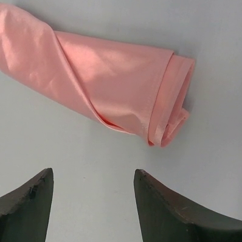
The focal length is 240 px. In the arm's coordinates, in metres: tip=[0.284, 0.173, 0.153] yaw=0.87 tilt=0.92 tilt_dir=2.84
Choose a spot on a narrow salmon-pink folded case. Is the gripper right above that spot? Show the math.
Narrow salmon-pink folded case: pixel (86, 81)
Spot straight below the gripper: (148, 153)
Gap right in the image ≈ -0.066 m
Gap up in the image ≈ 0.083 m
Image right, in the arm's axes = (cos(yaw), sin(yaw)) = (cos(0.87), sin(0.87)) = (0.645, 0.764)
Image up, in the arm's axes = (-sin(yaw), cos(yaw)) = (-0.764, 0.645)
Move = gap right * image right + gap up * image up = -0.066 * (0.645, 0.764) + 0.083 * (-0.764, 0.645) = (-0.106, 0.003) m
New position = tip + move = (0.284, 0.173) + (-0.106, 0.003) = (0.178, 0.176) m
Length of the move = sqrt((-0.106)^2 + 0.003^2) = 0.106 m
Lined up (within 0.02 m)? 0.106 >= 0.02, so no
